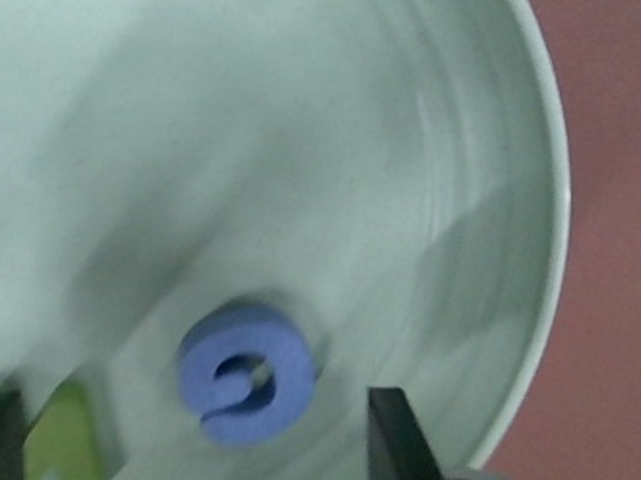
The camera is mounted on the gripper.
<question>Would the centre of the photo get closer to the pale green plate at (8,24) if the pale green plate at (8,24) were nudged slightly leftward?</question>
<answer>No.</answer>
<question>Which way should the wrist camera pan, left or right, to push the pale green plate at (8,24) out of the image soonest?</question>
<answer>Right.</answer>
